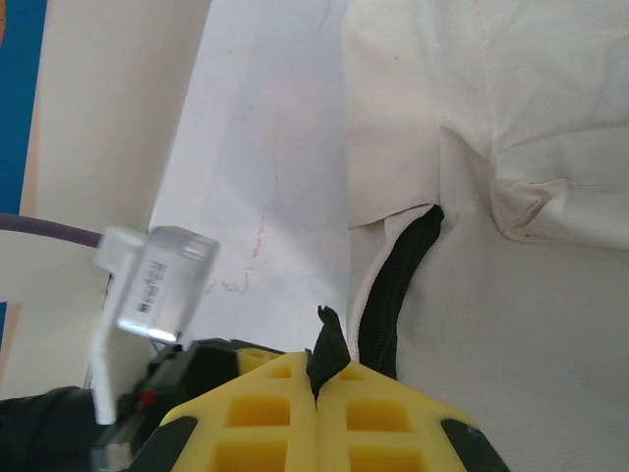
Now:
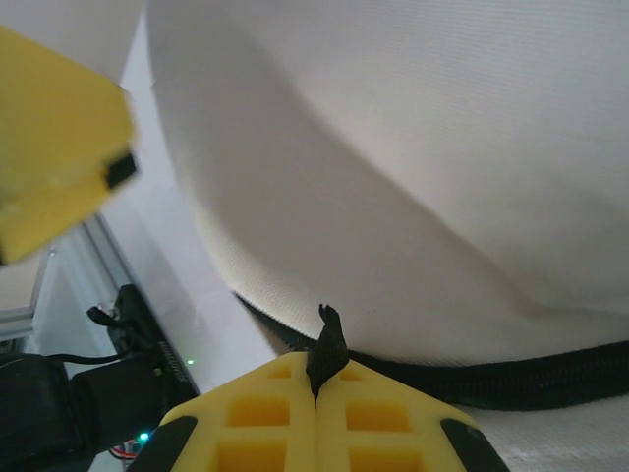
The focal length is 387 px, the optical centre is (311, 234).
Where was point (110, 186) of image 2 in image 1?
moved
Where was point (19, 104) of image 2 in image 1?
moved
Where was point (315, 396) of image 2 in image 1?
on the gripper
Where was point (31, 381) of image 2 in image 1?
moved
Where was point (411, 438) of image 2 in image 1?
on the gripper
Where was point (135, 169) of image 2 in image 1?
moved
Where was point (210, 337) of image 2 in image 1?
hidden
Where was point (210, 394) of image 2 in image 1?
on the gripper
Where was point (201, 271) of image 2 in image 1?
hidden
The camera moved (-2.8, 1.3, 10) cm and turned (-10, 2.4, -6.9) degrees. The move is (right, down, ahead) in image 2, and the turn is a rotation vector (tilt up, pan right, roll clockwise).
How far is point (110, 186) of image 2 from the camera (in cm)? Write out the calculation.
Match in image 1: it moved, so can't triangulate
Depth by eye ≈ 16.3 cm
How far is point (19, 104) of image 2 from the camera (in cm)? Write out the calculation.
Match in image 1: it moved, so can't triangulate
Depth by eye ≈ 7.5 cm
